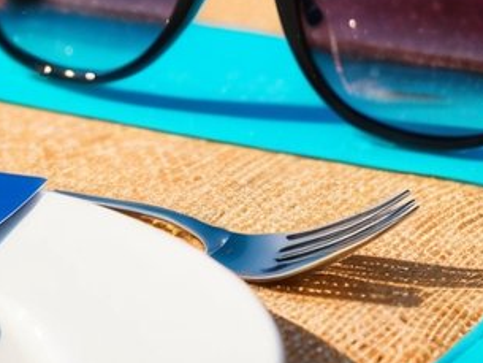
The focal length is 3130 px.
The silver fork seen at <270, 246> is at a depth of 65.2 centimetres.
The point at <83, 344> is at a depth of 59.0 centimetres.
The sunglasses lens seen at <422, 24> is at a depth of 72.7 centimetres.
The point at <450, 221> is at a depth of 67.9 centimetres.
